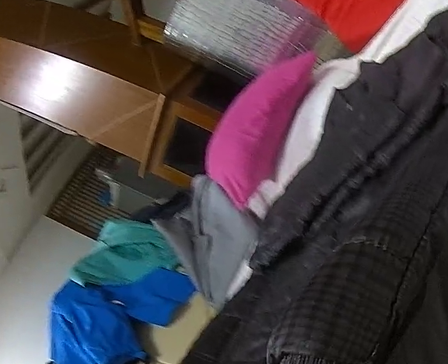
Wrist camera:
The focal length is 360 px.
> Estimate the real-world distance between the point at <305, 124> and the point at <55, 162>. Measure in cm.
406 centimeters
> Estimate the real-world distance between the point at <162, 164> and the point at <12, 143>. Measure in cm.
274 centimeters
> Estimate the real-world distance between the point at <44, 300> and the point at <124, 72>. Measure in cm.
333 centimeters
